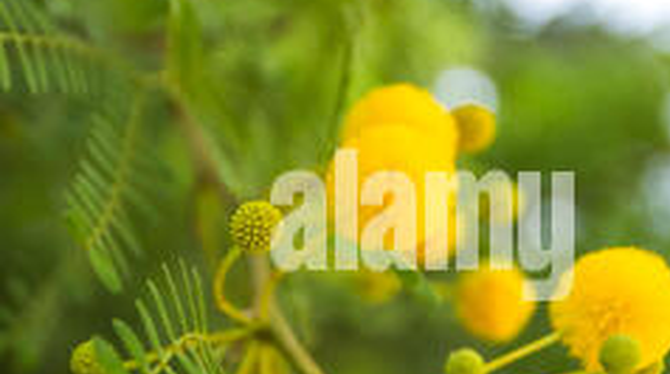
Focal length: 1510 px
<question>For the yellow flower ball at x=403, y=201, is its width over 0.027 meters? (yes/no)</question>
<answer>no</answer>
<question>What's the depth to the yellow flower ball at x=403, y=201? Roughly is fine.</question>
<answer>The depth of the yellow flower ball at x=403, y=201 is 0.14 meters.</answer>
